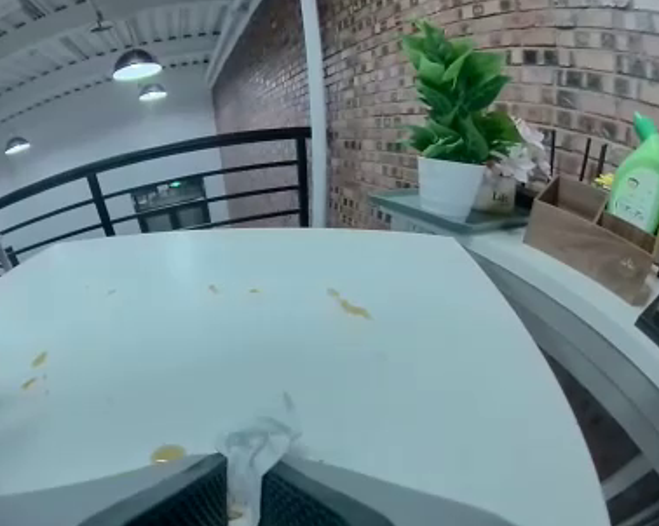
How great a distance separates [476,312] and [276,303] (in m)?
0.163

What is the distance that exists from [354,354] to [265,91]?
2.951 m

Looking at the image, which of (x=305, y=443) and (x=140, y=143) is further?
(x=140, y=143)

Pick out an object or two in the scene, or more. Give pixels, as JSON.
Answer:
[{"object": "tissue", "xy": [246, 474]}]

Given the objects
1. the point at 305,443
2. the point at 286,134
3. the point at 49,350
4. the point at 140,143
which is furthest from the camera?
the point at 140,143

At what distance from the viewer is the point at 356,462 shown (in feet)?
0.318

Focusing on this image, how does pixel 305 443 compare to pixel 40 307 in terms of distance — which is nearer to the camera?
pixel 305 443

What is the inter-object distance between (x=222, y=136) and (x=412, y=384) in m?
1.696

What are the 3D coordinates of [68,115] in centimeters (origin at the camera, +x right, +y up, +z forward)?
(-452.9, 320.5, 322.7)

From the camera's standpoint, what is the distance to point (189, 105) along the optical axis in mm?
4698

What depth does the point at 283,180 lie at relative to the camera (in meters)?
2.650

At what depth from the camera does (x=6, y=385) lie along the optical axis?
3.26 inches

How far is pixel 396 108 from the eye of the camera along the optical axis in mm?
1212

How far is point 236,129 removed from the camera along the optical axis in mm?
3759

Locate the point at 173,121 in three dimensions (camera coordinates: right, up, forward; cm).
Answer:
(-293.1, 309.3, 459.6)

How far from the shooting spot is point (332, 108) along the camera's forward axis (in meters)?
1.630

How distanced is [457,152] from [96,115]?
6.147m

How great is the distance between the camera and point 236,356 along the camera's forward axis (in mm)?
148
